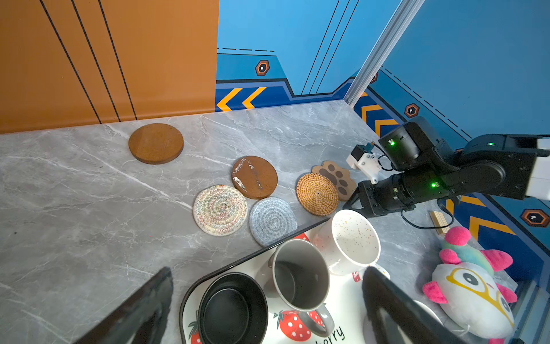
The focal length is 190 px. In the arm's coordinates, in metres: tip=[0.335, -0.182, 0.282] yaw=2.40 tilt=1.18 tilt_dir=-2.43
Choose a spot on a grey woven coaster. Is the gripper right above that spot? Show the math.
Grey woven coaster: pixel (272, 220)
Spot straight below the gripper: (220, 322)
Offset right in the picture ≈ 0.084 m
Offset up in the picture ≈ 0.162 m
Picture right, in the arm's axes = (cos(yaw), sin(yaw)) = (cos(2.40), sin(2.40)) = (-0.737, 0.675)
Picture up, in the arm's axes = (-sin(yaw), cos(yaw)) = (-0.675, -0.737)
Move = offset right × picture right + offset up × picture up = 0.084 × (-0.737, 0.675) + 0.162 × (-0.675, -0.737) = (-0.171, -0.063) m
Target = tip + move = (0.335, -0.182) + (-0.171, -0.063) = (0.164, -0.245) m
Distance to move = √((-0.171)² + (-0.063)²) = 0.182 m
Lined up (within 0.02 m)? 0.182 ≥ 0.02, so no
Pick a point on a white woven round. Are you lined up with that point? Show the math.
White woven round: pixel (220, 208)
Spot straight below the gripper: (220, 322)
Offset right in the picture ≈ -0.025 m
Offset up in the picture ≈ 0.174 m
Picture right, in the arm's axes = (cos(yaw), sin(yaw)) = (cos(2.40), sin(2.40)) = (-0.737, 0.675)
Picture up, in the arm's axes = (-sin(yaw), cos(yaw)) = (-0.675, -0.737)
Move = offset right × picture right + offset up × picture up = -0.025 × (-0.737, 0.675) + 0.174 × (-0.675, -0.737) = (-0.099, -0.145) m
Target = tip + move = (0.335, -0.182) + (-0.099, -0.145) = (0.236, -0.327) m
Distance to move = √((-0.099)² + (-0.145)²) = 0.176 m
Lined up (within 0.02 m)? 0.176 ≥ 0.02, so no
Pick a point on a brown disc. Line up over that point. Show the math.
Brown disc: pixel (155, 142)
Spot straight below the gripper: (220, 322)
Offset right in the picture ≈ -0.187 m
Offset up in the picture ≈ 0.302 m
Picture right, in the arm's axes = (cos(yaw), sin(yaw)) = (cos(2.40), sin(2.40)) = (-0.737, 0.675)
Picture up, in the arm's axes = (-sin(yaw), cos(yaw)) = (-0.675, -0.737)
Move = offset right × picture right + offset up × picture up = -0.187 × (-0.737, 0.675) + 0.302 × (-0.675, -0.737) = (-0.066, -0.349) m
Target = tip + move = (0.335, -0.182) + (-0.066, -0.349) = (0.269, -0.531) m
Distance to move = √((-0.066)² + (-0.349)²) = 0.355 m
Already lined up (within 0.02 m)? 0.355 ≥ 0.02, so no
